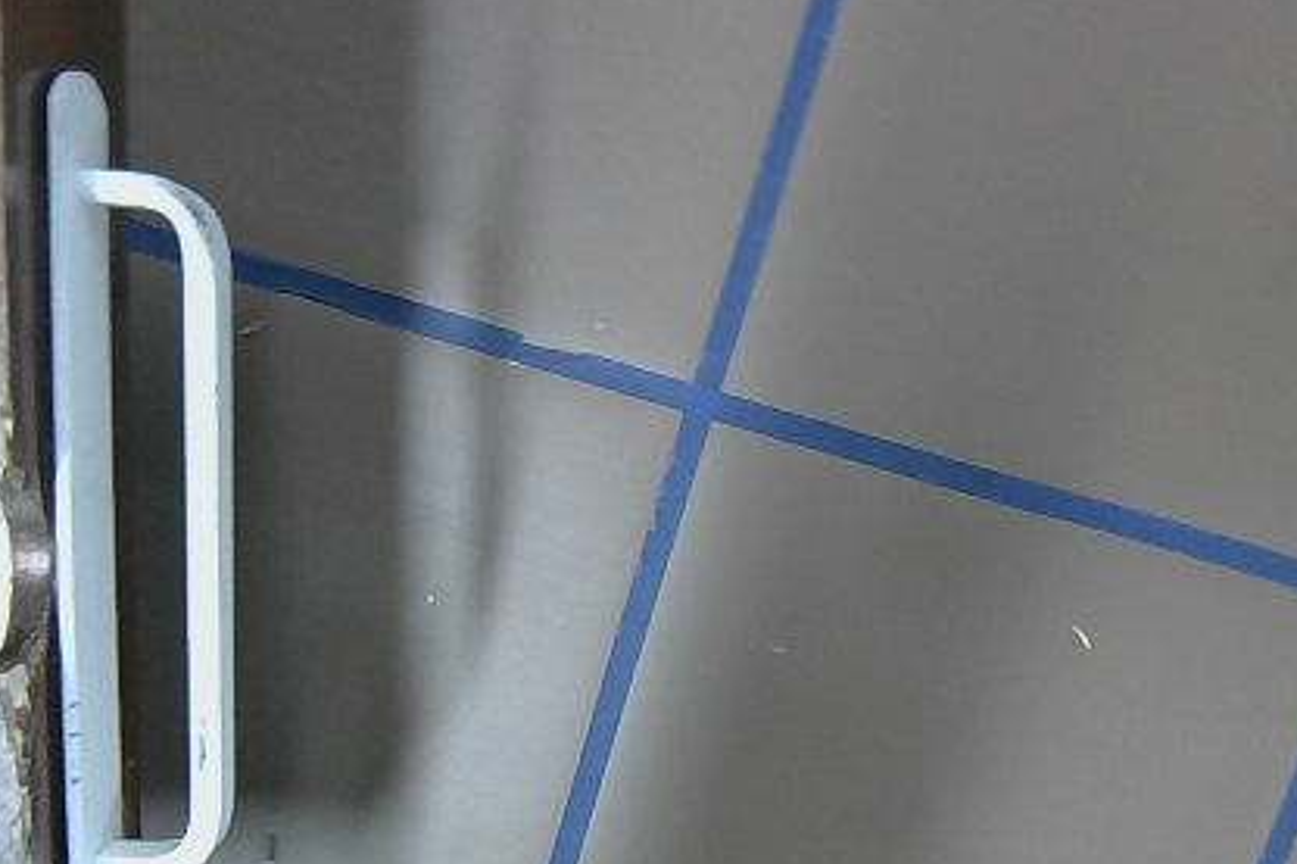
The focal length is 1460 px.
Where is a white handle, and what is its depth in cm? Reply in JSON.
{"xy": [107, 862], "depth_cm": 34.4}
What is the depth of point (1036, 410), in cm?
47.9
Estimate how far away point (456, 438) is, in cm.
48.7
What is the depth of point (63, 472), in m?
0.325
